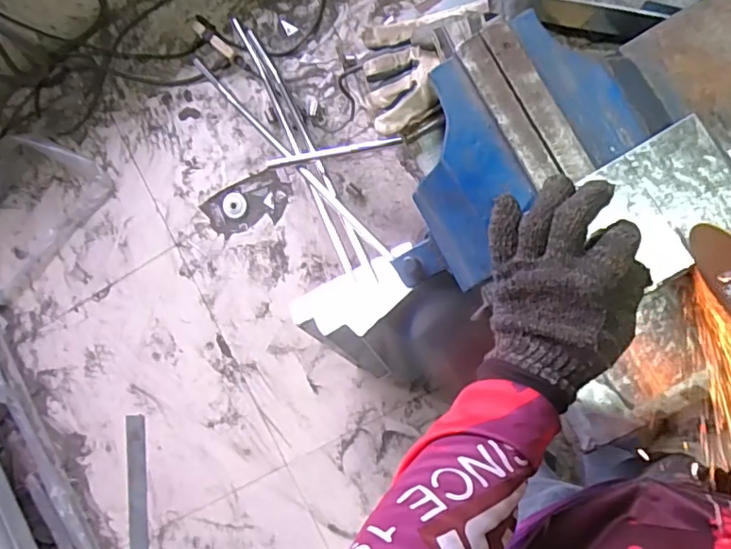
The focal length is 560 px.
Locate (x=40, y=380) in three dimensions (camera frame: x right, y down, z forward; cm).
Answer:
(-81.9, 26.6, 140.4)

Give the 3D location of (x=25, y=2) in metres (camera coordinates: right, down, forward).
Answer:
(-0.709, -0.568, 1.162)

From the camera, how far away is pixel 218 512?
1.34m

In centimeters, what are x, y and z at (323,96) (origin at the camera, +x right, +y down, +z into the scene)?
(-9.6, -40.7, 128.4)

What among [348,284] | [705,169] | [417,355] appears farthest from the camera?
[417,355]

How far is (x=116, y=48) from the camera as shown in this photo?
4.361 feet

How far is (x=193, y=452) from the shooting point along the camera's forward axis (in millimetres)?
1361

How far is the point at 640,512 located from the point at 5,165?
1474mm

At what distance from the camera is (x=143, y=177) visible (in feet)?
4.42

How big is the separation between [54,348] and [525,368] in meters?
1.34

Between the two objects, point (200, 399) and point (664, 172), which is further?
point (200, 399)

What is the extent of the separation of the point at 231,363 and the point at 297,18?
2.694 ft

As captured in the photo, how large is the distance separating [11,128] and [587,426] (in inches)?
55.47

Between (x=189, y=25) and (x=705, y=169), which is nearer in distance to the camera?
(x=705, y=169)

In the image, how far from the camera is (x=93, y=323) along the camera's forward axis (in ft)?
4.49

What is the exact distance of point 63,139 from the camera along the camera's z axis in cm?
134.4

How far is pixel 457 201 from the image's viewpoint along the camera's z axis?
0.49m

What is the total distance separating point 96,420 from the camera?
55.19 inches

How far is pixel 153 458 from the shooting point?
1.38m

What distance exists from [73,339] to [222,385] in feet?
1.31

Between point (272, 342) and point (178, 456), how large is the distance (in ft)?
1.22

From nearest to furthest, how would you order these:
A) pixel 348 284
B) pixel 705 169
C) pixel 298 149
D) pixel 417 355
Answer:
pixel 705 169 < pixel 348 284 < pixel 298 149 < pixel 417 355
